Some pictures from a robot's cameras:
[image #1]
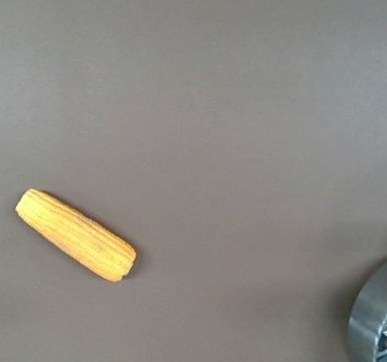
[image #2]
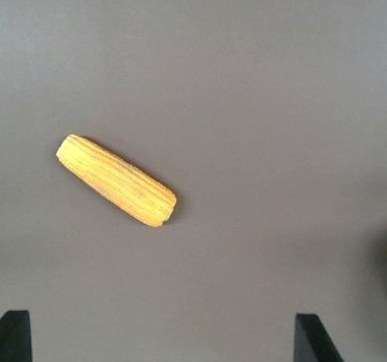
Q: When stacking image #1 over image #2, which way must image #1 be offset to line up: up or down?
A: Up
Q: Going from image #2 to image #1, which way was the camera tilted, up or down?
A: Up
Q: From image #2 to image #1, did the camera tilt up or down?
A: Up
